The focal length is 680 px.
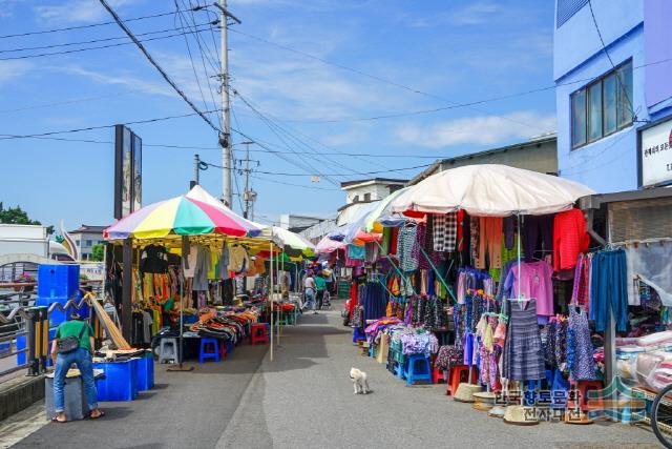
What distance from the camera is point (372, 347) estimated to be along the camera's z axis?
16.0 metres

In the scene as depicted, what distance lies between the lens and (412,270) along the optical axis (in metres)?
13.2

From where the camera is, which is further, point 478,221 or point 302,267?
point 302,267

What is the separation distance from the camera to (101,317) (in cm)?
1276

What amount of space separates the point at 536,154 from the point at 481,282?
587 inches

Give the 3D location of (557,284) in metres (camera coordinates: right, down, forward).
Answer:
(3.55, 0.96, 10.84)

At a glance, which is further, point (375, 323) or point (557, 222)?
point (375, 323)

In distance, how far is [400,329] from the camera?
13258mm

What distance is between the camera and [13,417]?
941 cm

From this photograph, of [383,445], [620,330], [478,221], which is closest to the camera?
[383,445]

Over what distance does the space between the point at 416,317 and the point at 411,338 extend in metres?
1.06

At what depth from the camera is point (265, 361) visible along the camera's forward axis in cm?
1544

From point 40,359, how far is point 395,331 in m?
6.38

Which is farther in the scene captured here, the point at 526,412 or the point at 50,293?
the point at 50,293

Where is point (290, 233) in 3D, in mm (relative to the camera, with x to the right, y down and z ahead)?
(-1619, 335, 23953)

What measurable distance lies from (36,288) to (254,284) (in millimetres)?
27577

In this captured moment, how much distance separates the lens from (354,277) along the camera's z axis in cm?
2177

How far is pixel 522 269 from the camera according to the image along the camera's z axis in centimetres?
1023

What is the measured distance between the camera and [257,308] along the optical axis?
2348 centimetres

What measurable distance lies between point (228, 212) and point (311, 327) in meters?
11.6

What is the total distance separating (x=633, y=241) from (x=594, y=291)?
846mm

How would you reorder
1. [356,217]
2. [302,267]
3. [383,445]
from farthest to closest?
[302,267] → [356,217] → [383,445]

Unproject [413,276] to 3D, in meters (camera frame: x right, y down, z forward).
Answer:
(1.62, 1.08, 14.22)
